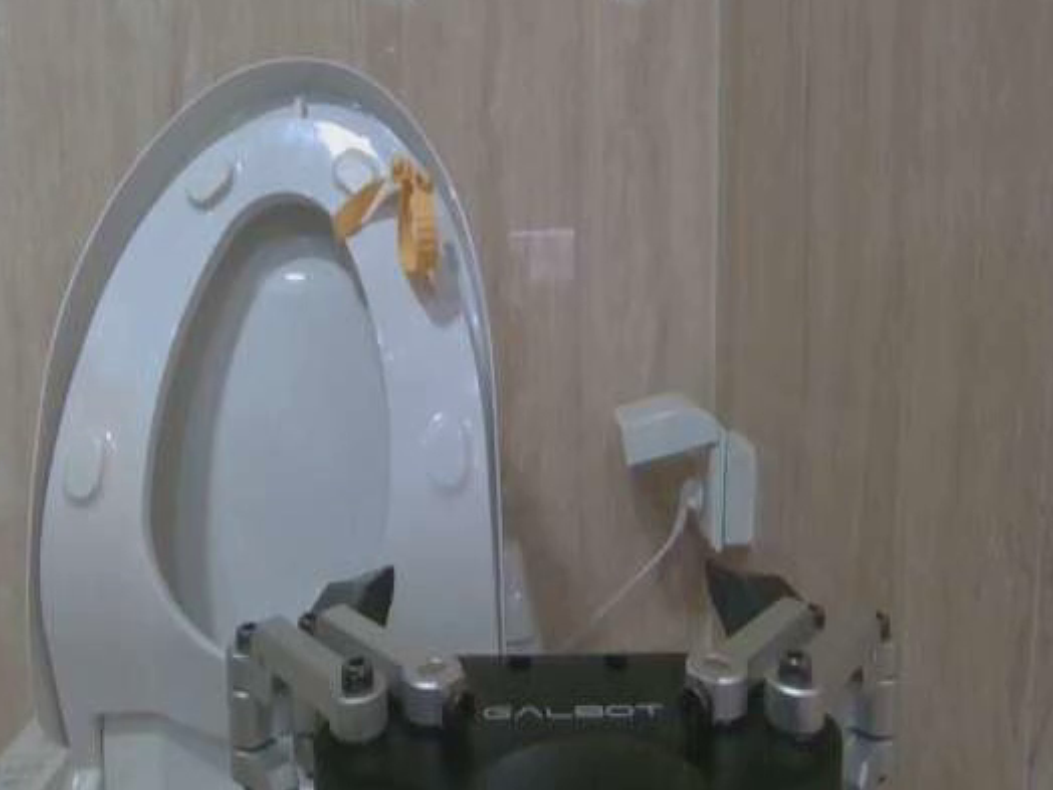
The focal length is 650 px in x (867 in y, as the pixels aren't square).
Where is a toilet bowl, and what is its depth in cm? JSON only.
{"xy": [270, 405], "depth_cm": 60.0}
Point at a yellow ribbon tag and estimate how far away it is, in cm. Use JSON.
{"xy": [408, 183], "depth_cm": 55.1}
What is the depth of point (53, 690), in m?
0.542
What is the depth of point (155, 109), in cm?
84.7
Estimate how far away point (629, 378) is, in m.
0.897
